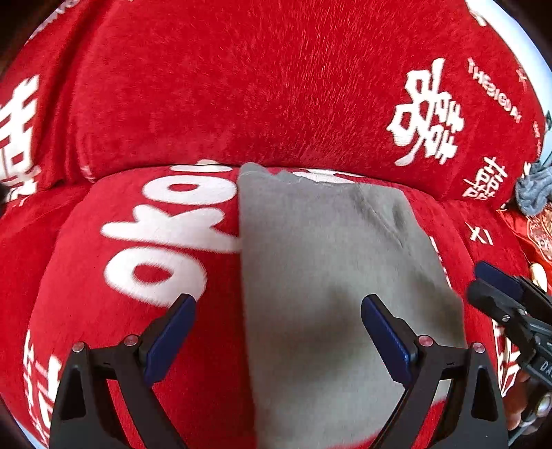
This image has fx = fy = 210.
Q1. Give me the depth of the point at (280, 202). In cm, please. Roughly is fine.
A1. Around 22 cm

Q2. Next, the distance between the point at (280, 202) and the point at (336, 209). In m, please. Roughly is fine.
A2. Around 0.06 m

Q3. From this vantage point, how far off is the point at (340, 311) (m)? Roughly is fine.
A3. Around 0.14 m

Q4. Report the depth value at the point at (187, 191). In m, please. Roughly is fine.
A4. Around 0.27 m

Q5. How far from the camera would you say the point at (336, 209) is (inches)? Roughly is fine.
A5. Around 9 in

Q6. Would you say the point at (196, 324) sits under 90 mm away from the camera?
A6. No

